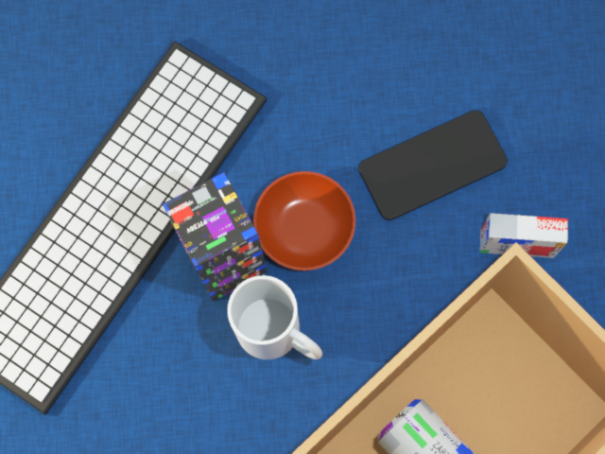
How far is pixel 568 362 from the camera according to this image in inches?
48.44

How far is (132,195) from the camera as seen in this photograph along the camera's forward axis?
1282 mm

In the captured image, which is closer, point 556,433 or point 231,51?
point 556,433

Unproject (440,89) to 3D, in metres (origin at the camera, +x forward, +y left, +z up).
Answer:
(1.325, -0.160, 0.160)

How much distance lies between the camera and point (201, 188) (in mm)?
1111

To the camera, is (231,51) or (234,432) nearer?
(234,432)

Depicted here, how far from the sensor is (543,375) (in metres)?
1.238

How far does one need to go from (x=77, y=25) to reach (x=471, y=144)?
48.7 cm

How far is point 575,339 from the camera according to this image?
45.15 inches

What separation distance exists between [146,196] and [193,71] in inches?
6.19

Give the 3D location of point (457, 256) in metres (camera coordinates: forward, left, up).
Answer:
(1.275, -0.174, -0.033)

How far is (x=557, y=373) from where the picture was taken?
123.8 centimetres

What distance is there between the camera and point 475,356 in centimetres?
124.5

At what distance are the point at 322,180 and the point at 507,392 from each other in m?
0.308

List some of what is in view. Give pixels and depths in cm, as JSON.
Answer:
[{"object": "box", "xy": [524, 233], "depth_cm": 120.3}, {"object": "mug", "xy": [267, 320], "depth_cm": 125.8}]

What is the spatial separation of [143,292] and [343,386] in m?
0.247

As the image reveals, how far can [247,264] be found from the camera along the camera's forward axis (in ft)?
3.905
